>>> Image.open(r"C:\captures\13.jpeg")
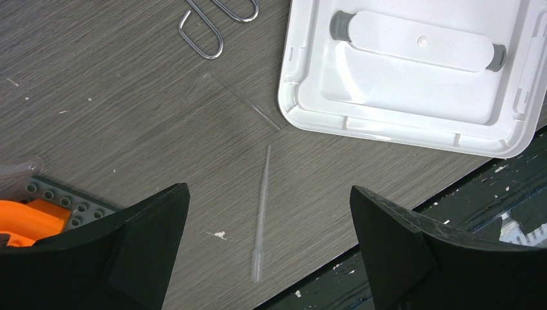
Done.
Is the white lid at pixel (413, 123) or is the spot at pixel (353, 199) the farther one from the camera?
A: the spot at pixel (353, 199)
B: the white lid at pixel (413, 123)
B
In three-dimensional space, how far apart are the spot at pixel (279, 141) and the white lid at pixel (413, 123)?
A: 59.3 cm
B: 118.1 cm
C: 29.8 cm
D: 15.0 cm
D
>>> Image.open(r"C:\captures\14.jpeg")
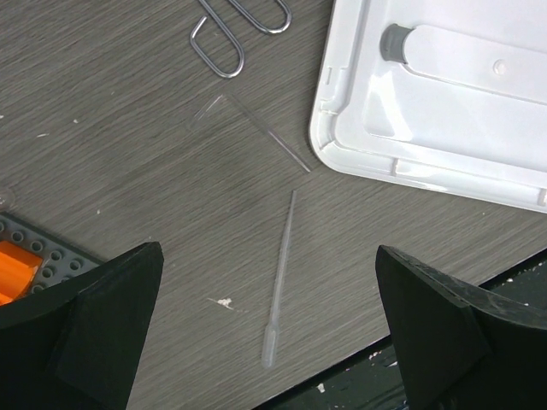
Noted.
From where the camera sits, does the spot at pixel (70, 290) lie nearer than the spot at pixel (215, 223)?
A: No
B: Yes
B
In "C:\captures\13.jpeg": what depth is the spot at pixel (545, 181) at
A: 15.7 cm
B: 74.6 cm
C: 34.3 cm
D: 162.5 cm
C
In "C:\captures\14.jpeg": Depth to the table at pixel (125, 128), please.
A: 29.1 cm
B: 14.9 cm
A
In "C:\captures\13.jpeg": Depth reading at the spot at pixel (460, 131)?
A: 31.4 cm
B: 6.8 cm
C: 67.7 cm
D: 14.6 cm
A
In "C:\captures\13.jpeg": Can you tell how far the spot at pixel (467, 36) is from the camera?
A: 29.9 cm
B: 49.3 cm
A
